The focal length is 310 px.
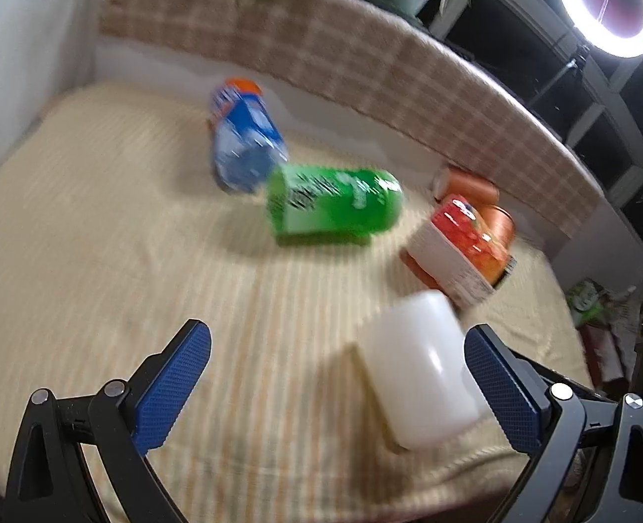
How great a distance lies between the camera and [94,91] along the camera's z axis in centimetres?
27.5

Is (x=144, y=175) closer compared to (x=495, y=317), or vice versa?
(x=144, y=175)

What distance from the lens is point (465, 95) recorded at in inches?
12.69

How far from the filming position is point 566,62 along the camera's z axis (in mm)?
761

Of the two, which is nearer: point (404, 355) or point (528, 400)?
point (528, 400)

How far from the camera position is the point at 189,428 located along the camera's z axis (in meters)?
0.147

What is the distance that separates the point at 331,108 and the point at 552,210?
1.489 ft

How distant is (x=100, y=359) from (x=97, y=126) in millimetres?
255

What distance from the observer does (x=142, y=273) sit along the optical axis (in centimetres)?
19.0

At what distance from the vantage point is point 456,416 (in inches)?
5.82

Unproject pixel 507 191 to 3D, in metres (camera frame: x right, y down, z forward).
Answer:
(0.314, -0.114, 0.438)

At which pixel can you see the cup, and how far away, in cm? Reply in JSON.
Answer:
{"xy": [420, 369], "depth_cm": 16.6}

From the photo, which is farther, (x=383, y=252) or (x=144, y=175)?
(x=383, y=252)

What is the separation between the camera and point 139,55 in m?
0.284

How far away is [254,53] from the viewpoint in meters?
0.297

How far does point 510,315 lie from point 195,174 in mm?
406

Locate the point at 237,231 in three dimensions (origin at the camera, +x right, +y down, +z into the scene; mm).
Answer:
(-70, -24, 247)

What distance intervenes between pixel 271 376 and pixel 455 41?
1218 millimetres
